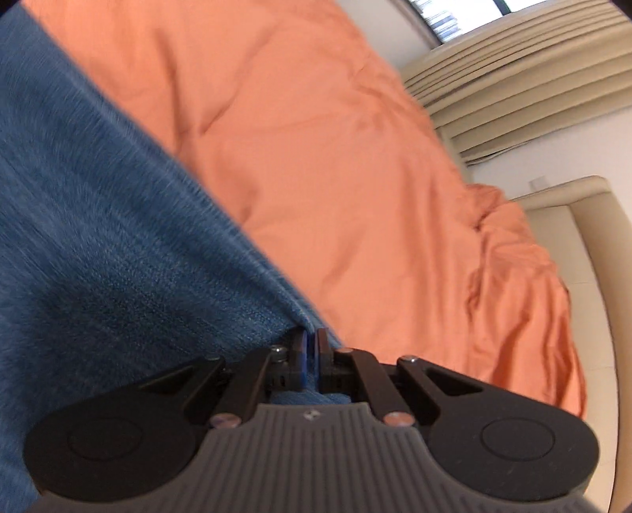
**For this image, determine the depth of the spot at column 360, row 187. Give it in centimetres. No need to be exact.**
28 cm

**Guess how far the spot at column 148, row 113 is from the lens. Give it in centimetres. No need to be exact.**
14 cm

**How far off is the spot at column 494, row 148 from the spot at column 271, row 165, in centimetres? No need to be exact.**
134 cm

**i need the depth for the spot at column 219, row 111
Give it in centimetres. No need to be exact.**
17 cm

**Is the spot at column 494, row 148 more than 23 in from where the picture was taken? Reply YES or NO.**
YES

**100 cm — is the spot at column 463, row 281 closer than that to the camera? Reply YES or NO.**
YES

